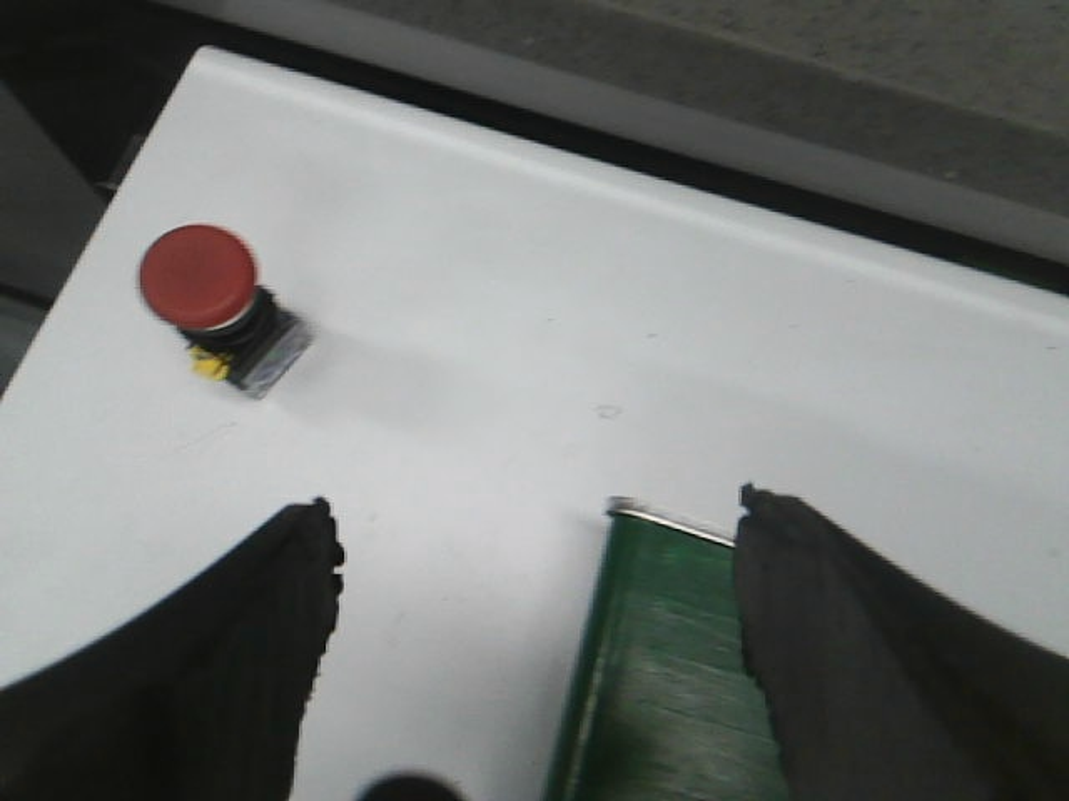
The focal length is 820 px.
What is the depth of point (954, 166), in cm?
30.7
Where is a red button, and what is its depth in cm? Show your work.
Location: (197, 271)
Edge pixels: (141, 276), (254, 276)
Apparent size = 254 - 141 = 113 px
True size ≈ 3.6 cm
Depth = focal length · true size / apparent size = 820 · 3.6 / 113 = 26.1 cm
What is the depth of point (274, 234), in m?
0.356
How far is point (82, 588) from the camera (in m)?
0.302
